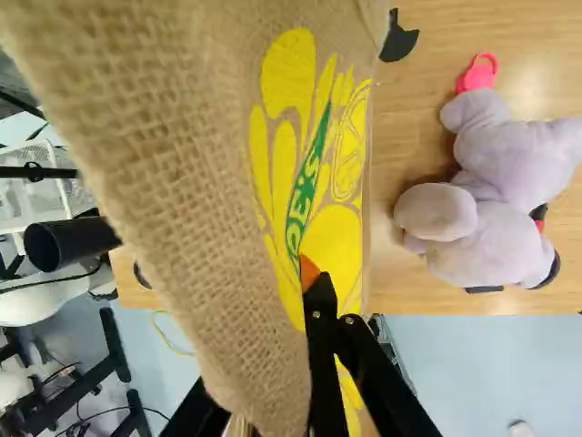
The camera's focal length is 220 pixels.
I need to know: is pixel 470,229 over 40 cm from the camera? Return a boolean.
Answer:
False
What's the camera depth reading for pixel 453,191 in cm?
Answer:
27
Distance of pixel 453,191 relative to pixel 82,200 in cm?
Answer:
79
What distance separates pixel 82,200 from the camera in cm?
Answer:
54
Give me the range from the camera to pixel 383,179. Answer in cm.
Answer:
41
Estimate the distance between the camera and pixel 505,15. Answer in cm.
Answer:
33
